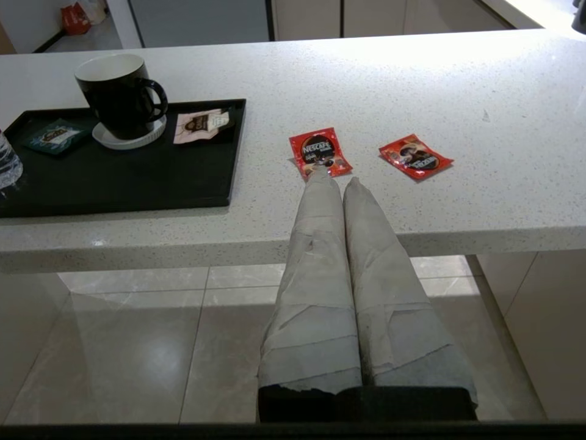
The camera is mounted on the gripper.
how far away is the surface at [206, 305] from the camera in this shot
Round it. Spell it out.
Five feet.
Which one is closer to the lens, the surface at [75, 312] or the surface at [331, 92], in this image?
The surface at [331, 92].
Please report the distance between the lens and the surface at [33, 17]. Round it. Spell it out.
Eleven feet.
How far back from the lens is the surface at [146, 330]? Round it. Spell it out.
Four feet.
From the camera's point of view, is the surface at [274, 205] or the surface at [480, 358] farther away?
The surface at [480, 358].
How far is the surface at [274, 205] away from the surface at [480, 358]? Round it. Spell it out.
Three feet.
